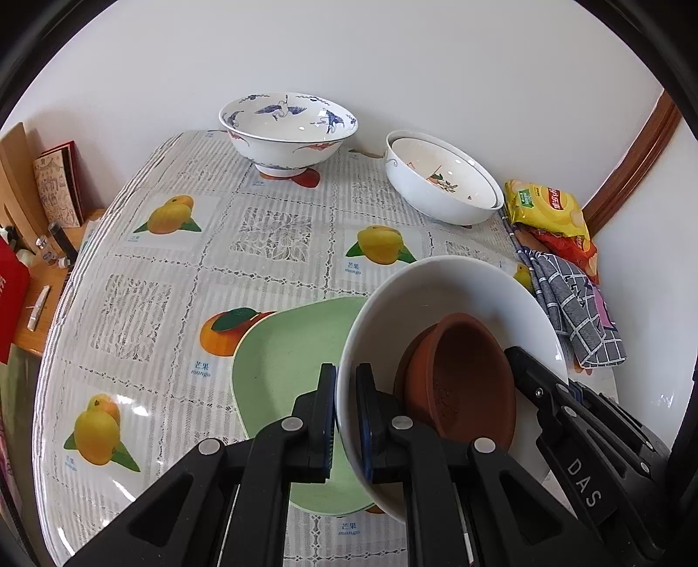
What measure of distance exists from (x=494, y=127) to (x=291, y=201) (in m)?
0.41

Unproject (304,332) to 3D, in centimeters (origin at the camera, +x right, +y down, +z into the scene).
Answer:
(-3.0, 2.2, 20.1)

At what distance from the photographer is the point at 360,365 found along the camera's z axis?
0.10 meters

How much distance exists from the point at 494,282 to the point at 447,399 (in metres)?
0.07

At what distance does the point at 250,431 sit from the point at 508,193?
1.774ft

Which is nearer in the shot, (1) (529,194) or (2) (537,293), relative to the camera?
(2) (537,293)

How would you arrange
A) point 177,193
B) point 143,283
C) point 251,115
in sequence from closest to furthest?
point 143,283, point 177,193, point 251,115

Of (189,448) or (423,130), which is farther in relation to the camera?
(423,130)

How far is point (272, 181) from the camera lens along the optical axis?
1.031 ft

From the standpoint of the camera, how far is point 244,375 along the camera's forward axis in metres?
0.16

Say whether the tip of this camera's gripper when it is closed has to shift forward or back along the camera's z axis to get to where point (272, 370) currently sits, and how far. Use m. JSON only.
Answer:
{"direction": "forward", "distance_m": 0.054}

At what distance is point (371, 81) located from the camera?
12.38 inches

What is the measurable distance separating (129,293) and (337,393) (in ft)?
0.77

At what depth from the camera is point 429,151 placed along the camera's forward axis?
0.39m

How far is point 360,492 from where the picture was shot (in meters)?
0.14

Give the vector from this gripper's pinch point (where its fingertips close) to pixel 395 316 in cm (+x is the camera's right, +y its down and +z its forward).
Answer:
(2.3, -2.9, -1.3)

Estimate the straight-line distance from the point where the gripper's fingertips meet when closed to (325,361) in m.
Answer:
0.07

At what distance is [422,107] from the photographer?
0.35 metres

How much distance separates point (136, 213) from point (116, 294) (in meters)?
0.11

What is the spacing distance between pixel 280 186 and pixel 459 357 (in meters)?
0.29

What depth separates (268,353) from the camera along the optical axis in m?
0.18

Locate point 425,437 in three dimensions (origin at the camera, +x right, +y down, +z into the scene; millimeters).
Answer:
(23, 39, 69)

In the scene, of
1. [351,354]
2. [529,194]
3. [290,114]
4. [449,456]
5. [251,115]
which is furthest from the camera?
[529,194]

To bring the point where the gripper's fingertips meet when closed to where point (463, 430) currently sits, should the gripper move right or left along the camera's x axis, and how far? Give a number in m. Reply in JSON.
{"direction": "right", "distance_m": 0.059}

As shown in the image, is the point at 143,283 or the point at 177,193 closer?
the point at 143,283

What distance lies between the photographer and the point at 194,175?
0.29 m

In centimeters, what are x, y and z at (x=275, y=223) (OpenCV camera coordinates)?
(-7.5, -8.7, 27.9)
